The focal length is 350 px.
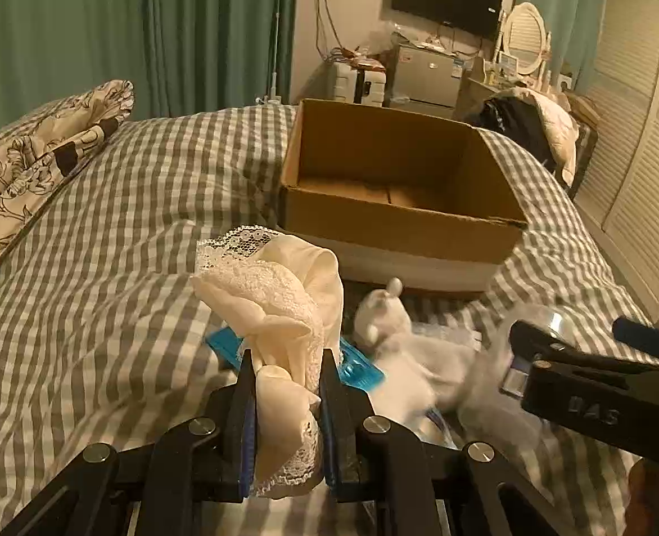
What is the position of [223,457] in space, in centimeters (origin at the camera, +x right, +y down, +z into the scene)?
(-2.2, 4.1, 6.4)

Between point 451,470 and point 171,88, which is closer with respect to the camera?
point 451,470

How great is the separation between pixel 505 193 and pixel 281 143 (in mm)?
291

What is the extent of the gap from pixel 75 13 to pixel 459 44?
214.3 cm

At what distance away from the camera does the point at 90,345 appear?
0.21m

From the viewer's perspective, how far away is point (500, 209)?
317 millimetres

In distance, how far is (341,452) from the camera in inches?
2.67

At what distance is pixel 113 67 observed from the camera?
1291mm

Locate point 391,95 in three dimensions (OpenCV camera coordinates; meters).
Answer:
(0.358, -0.924, 1.689)

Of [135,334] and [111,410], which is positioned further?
[135,334]

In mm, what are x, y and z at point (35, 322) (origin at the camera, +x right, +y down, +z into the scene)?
(-282, 54, 243)

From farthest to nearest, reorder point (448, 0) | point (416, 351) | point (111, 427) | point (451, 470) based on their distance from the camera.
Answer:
point (448, 0) → point (416, 351) → point (111, 427) → point (451, 470)

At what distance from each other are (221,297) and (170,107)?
2.34 meters

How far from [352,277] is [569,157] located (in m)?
1.23

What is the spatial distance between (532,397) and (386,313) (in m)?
0.15

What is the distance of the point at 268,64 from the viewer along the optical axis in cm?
189.9

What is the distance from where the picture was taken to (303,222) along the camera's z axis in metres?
0.27

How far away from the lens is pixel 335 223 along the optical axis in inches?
10.41

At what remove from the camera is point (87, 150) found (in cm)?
39.0

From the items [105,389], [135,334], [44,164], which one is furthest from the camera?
[44,164]

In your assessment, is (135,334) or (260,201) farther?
(260,201)

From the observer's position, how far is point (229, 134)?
0.42m

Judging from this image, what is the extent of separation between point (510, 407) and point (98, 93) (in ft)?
2.10
